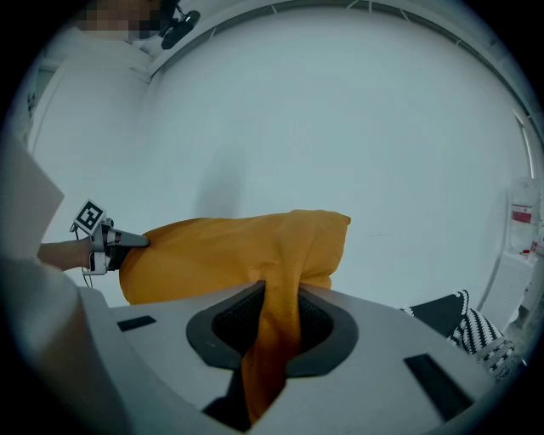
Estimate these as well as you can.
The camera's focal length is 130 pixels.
Q1. What distance separates the point at (242, 190) from the camera in millimetres?
A1. 517

Q2. Is it the point at (351, 176) or the point at (257, 194) that's closer to the camera?
A2. point at (351, 176)

Q3. What's the depth of the point at (222, 155) in this frame in millimetres?
A3. 534

Q4. Depth of the point at (369, 122) from the viewer in millimetres?
A4. 339

Q5. Next: the point at (354, 107) or the point at (275, 104), which is closer to the camera?
A5. point at (354, 107)

Q6. If you stretched a string from the point at (222, 155) straight to the point at (369, 122), how long would it be in millimetres?
A6. 618

